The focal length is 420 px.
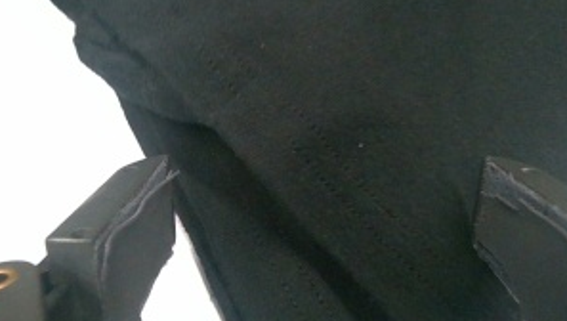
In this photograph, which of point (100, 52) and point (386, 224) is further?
point (100, 52)

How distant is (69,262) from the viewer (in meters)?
0.066

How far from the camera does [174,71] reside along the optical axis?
0.498 feet

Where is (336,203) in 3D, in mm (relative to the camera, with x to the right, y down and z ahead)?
(17, 13, 130)

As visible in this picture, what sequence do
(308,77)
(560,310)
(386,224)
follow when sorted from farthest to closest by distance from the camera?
(308,77) → (386,224) → (560,310)

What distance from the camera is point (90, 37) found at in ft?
0.561

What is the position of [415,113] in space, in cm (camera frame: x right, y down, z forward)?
(5.1, -1.8, 15.8)

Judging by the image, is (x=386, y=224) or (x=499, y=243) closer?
(x=499, y=243)

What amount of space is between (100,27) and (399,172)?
0.436 ft

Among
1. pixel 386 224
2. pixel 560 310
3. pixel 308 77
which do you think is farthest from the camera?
pixel 308 77

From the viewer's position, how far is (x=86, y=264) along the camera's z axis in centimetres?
6.6

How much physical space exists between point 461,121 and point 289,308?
0.096 meters

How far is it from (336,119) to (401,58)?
43 mm

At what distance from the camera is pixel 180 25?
0.164 m

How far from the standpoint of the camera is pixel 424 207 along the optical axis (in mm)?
130

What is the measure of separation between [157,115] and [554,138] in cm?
15.7

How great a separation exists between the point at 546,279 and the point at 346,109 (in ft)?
0.300

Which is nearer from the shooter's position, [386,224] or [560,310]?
[560,310]

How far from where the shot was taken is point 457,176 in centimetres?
14.1

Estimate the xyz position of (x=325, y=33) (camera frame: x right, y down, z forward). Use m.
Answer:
(0.018, -0.053, 0.171)

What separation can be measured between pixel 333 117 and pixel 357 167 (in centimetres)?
2.3

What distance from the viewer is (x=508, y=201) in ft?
0.281

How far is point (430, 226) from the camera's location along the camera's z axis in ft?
0.412
